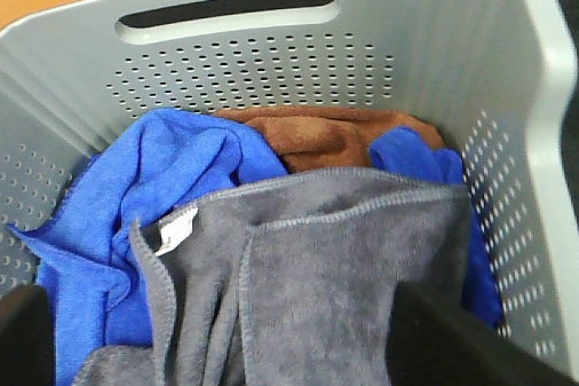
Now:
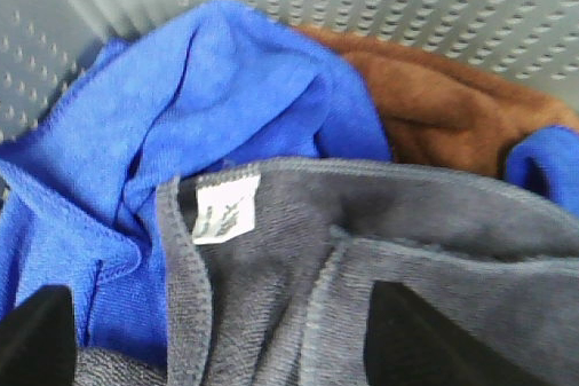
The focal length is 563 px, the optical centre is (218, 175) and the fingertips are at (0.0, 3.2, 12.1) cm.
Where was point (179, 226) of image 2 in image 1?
[143, 246]
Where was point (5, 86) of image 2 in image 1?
[24, 193]
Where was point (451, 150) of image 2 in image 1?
[335, 164]
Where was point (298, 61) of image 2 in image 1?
[211, 132]
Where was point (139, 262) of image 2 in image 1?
[130, 287]
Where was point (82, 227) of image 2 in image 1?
[86, 269]
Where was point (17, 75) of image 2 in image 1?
[31, 185]
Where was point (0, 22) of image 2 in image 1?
[14, 152]
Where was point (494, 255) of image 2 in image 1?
[341, 208]
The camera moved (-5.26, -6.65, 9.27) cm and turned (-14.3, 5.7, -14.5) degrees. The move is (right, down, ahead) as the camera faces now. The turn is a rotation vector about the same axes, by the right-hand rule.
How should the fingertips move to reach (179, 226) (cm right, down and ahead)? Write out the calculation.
Match in image 1: (143, 246)
Lens distortion: small
Without the rotation = (143, 246) rotated by (14.3, -5.7, 14.5) degrees = (87, 77)
Shift in y = 77 - 226 = -149 px
Pixels from centre = 77 - 175 = -98 px
Depth = (focal length × move down - pixels from centre × move ahead) / shift = (563 × (-6.65) - (-98) × 9.27) / (-149) = (-3743.95 - (-908.46)) / (-149) = -2835.49 / (-149) = 19.0 cm
Right of the camera = (x - centre x) × depth / focal length = (179 - 218) × 19.0 / 563 = -1.3 cm
Down from the camera = (y - centre y) × depth / focal length = (226 - 175) × 19.0 / 563 = 1.7 cm
From the fingertips = (right, down, depth) - fingertips = (-1.3, 1.7, 19.0) - (0.0, 3.2, 12.1) = (-1.3, -1.5, 6.9) cm
Between the fingers? no
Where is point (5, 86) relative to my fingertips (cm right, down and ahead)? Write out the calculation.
Match in image 1: (24, 193)
Lens distortion: small
Without the rotation = (24, 193) rotated by (14.3, -5.7, 14.5) degrees = (-29, -12)
Shift in y = -12 - 86 = -98 px
Pixels from centre = -12 - 175 = -187 px
Depth = (focal length × move down - pixels from centre × move ahead) / shift = (563 × (-6.65) - (-187) × 9.27) / (-98) = (-3743.95 - (-1733.49)) / (-98) = -2010.46 / (-98) = 20.5 cm
Right of the camera = (x - centre x) × depth / focal length = (5 - 218) × 20.5 / 563 = -7.8 cm
Down from the camera = (y - centre y) × depth / focal length = (86 - 175) × 20.5 / 563 = -3.2 cm
From the fingertips = (right, down, depth) - fingertips = (-7.8, -3.2, 20.5) - (0.0, 3.2, 12.1) = (-7.8, -6.4, 8.4) cm
Between the fingers? no
